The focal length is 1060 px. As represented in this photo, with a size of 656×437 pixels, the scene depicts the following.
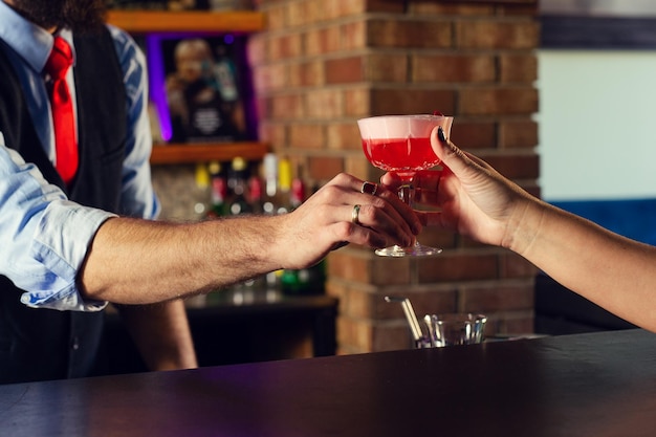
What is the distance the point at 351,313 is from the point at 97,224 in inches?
58.4

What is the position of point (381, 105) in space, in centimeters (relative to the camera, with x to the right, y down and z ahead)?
(14, -30, 278)

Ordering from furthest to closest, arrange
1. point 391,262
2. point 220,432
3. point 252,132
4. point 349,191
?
point 252,132 > point 391,262 > point 349,191 > point 220,432

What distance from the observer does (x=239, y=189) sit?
332 cm

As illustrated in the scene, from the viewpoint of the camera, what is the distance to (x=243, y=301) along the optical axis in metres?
2.94

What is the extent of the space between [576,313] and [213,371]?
160 cm

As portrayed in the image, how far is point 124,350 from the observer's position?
3.02 m

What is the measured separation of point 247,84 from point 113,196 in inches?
60.7

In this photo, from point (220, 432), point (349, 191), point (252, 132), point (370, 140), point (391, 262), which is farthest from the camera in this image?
point (252, 132)

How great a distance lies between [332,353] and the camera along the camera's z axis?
306 centimetres

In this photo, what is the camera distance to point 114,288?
5.21 ft

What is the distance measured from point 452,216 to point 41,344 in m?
0.79

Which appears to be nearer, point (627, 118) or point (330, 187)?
point (330, 187)

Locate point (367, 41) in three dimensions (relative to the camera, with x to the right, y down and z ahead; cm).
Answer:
(10, -46, 277)

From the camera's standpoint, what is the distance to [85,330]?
6.51 feet

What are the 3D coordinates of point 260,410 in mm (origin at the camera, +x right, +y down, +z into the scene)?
(-74, 210, 1162)

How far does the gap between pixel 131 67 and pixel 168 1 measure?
117cm

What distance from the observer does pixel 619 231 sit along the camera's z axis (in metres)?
3.62

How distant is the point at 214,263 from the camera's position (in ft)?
4.91

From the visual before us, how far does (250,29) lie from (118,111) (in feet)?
4.32

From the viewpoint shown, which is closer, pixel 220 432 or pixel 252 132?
pixel 220 432

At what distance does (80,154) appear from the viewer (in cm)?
200

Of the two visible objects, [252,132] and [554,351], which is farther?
[252,132]
